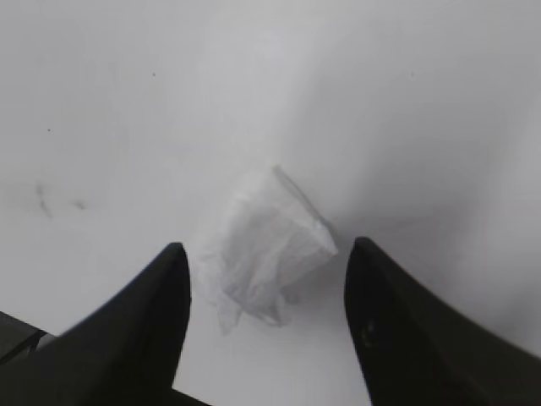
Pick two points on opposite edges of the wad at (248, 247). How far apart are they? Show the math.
Physical size ≈ 4.7 cm
Edge pixels: (211, 218), (293, 282)
Size in the image = √((293 - 211)² + (282 - 218)²) = 104 px
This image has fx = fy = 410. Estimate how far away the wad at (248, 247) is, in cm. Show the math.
Depth = focal length · physical size / size in the image = 410 · 4.7 / 104 = 18.5 cm
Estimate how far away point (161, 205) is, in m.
0.188
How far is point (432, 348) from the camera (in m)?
0.069
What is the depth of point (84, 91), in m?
0.180
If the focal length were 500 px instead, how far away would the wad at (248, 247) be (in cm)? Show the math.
Depth = focal length · physical size / size in the image = 500 · 4.7 / 104 = 22.6 cm
